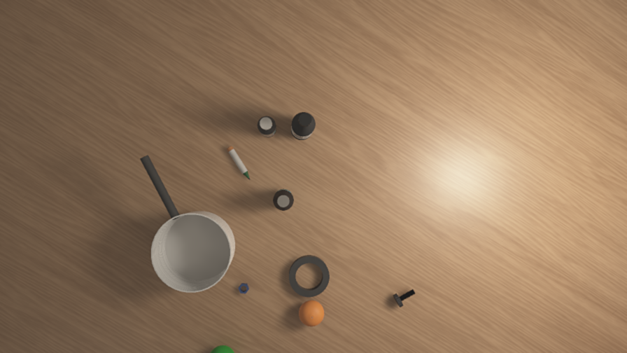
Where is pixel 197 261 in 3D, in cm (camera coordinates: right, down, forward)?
(-32.0, 23.5, 126.5)

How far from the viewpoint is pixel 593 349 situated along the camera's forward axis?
1.341m

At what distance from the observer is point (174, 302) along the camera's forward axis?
1265mm

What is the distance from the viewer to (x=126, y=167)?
125.7 cm

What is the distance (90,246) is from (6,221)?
0.231 meters

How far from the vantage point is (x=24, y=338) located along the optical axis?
4.071ft

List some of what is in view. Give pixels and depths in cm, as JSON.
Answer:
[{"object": "bottle", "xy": [266, 126], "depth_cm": 113.9}, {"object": "bolt", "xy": [403, 297], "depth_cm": 128.2}, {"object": "marker", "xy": [238, 161], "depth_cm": 125.8}]

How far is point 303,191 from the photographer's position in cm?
128.7

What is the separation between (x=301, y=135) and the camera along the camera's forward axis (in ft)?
3.762

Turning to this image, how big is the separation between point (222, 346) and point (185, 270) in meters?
0.227

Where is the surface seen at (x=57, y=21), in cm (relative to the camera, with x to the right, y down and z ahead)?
(-69.6, -42.1, 124.5)

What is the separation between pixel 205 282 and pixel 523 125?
100.0 cm

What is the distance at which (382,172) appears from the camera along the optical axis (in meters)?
1.301

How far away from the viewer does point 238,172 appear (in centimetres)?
127.6

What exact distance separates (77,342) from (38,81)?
0.717 meters
